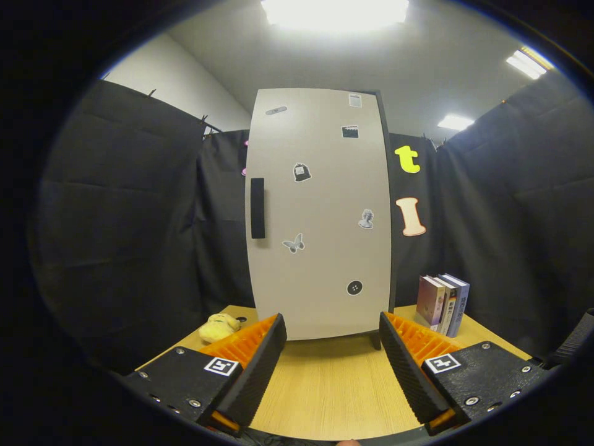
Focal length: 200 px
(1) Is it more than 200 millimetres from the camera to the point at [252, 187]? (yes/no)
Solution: yes
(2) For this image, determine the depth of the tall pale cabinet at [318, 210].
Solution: 427 millimetres
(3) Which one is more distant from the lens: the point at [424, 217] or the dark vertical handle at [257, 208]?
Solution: the point at [424, 217]
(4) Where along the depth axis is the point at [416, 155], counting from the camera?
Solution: 1437 millimetres
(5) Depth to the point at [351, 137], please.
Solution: 442 millimetres
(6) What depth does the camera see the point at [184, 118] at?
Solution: 990 millimetres
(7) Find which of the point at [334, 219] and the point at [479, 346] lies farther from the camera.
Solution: the point at [334, 219]
